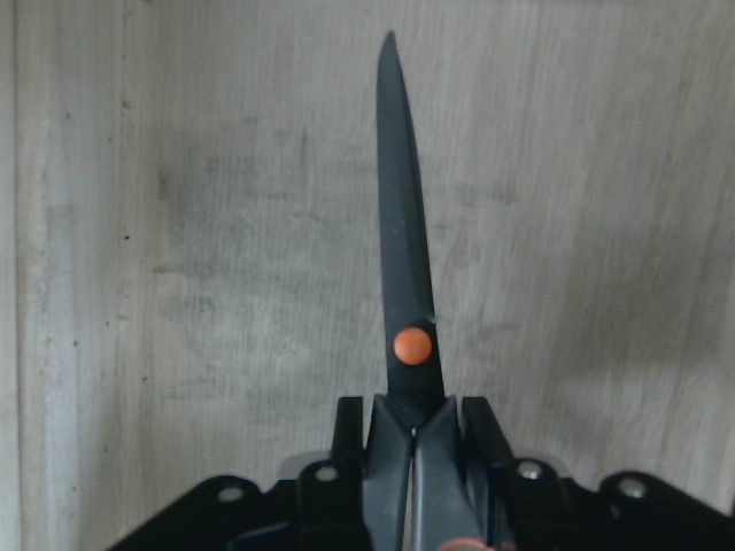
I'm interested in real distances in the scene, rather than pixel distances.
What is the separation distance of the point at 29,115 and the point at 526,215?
149mm

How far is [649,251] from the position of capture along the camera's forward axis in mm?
173

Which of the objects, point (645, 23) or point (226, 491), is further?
point (645, 23)

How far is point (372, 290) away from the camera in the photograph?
0.596 feet

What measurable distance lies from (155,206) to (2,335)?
6.1 centimetres

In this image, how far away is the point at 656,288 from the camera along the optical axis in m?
0.175

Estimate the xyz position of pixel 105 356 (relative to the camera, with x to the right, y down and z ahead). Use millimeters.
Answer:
(-96, 29, 189)

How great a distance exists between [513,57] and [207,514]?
0.148 metres

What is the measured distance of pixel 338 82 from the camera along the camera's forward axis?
6.74 inches

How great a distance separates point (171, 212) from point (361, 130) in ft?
0.234

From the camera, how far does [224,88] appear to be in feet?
0.576

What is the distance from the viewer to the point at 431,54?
0.547 feet

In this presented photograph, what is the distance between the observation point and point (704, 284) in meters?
0.174

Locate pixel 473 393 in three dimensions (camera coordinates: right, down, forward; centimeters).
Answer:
(3.3, 4.1, 18.5)

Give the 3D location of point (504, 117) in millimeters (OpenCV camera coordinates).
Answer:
(40, -49, 168)

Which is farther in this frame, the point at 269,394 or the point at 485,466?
the point at 269,394

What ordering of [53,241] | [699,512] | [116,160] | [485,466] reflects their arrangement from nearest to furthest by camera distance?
[699,512] → [485,466] → [53,241] → [116,160]

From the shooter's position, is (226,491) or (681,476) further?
(681,476)

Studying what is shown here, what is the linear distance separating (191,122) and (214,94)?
0.48 inches

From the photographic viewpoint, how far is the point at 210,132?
17.9 centimetres

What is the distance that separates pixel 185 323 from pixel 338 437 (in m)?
0.090

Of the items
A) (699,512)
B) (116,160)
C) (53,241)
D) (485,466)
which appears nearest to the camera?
(699,512)

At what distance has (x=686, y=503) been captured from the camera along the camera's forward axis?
0.317 feet
